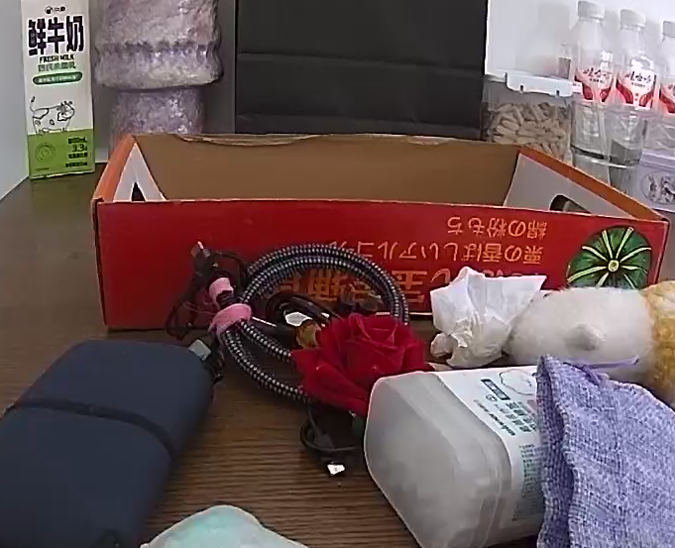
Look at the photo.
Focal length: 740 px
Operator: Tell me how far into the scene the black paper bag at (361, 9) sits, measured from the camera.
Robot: 72.2 cm
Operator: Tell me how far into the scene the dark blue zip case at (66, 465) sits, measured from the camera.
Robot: 22.1 cm
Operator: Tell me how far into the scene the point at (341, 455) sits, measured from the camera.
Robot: 27.3 cm
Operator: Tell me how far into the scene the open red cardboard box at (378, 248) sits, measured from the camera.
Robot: 38.4 cm
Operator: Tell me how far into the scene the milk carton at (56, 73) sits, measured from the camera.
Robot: 71.2 cm
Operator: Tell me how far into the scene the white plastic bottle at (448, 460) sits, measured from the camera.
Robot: 22.0 cm
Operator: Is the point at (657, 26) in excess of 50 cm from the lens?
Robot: yes
